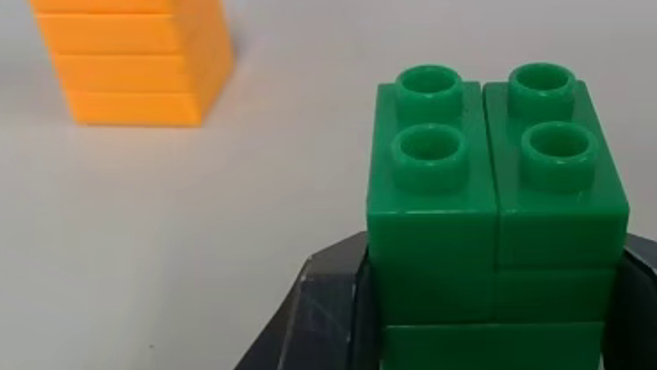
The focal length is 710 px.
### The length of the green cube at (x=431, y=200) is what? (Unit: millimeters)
36 mm

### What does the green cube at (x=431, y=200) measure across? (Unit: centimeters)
1.5 cm

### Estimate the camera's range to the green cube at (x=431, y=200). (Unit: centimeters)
8.3 cm

